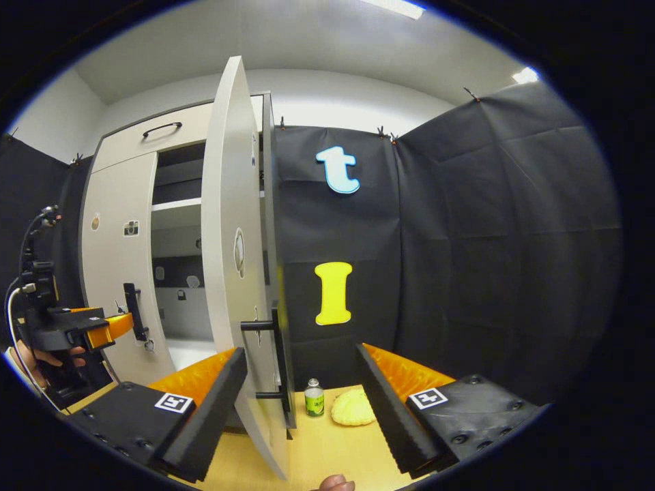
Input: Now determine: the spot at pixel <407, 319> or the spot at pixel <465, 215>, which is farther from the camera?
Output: The spot at pixel <407, 319>
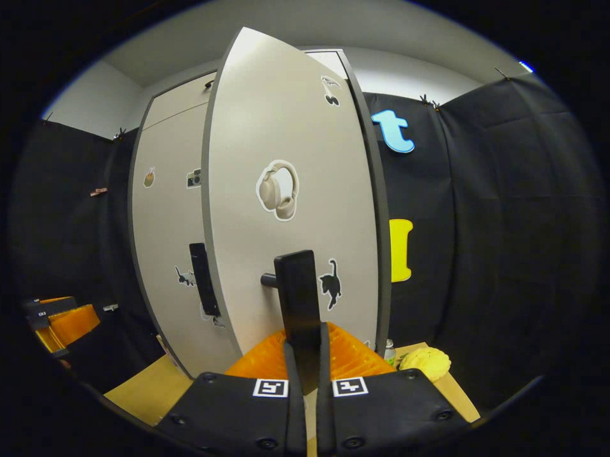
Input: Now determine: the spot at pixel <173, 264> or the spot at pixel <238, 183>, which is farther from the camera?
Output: The spot at pixel <173, 264>
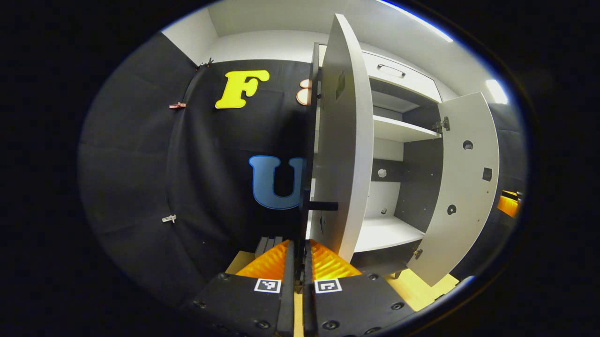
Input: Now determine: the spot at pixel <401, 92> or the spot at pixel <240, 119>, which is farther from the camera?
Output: The spot at pixel <240, 119>
